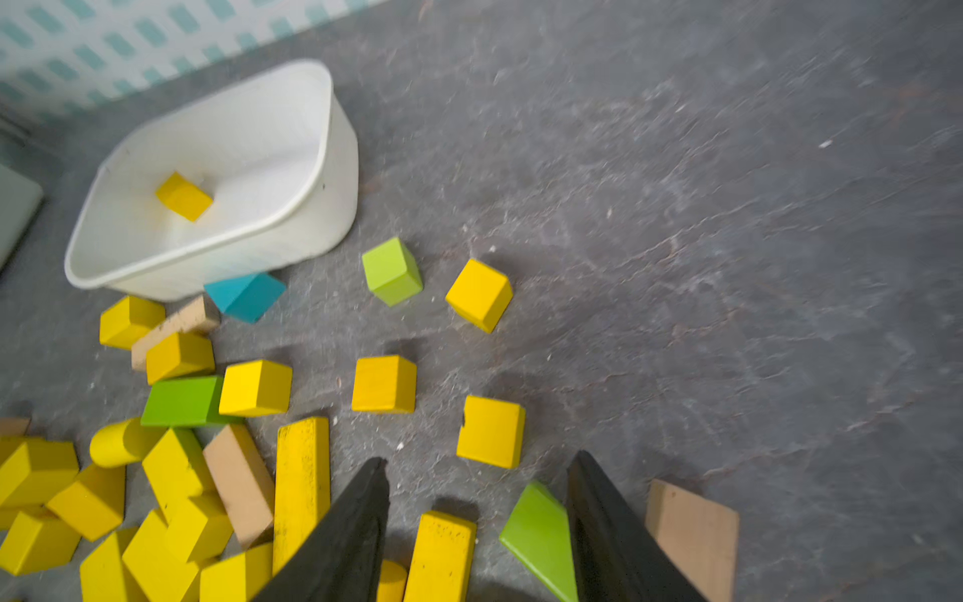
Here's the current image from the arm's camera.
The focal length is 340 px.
### Planning a pinch grasp on the yellow cube seen at (x=386, y=377): how wide is it?
about 3.8cm

### From where this photo was taken, how far away is the yellow block seen at (x=439, y=573)?
about 17.6cm

